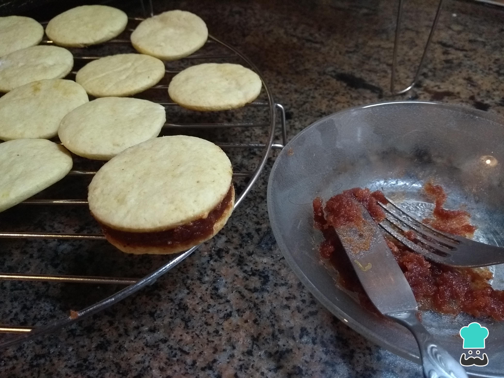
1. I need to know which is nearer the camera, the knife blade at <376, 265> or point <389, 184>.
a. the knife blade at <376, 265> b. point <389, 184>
a.
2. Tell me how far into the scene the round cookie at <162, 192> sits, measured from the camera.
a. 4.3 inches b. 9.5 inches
b.
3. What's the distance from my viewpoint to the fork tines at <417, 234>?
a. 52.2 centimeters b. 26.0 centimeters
b.
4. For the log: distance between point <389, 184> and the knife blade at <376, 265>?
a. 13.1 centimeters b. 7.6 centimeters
b.
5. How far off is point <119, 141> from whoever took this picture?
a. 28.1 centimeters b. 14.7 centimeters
a.
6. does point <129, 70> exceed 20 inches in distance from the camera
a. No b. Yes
a.
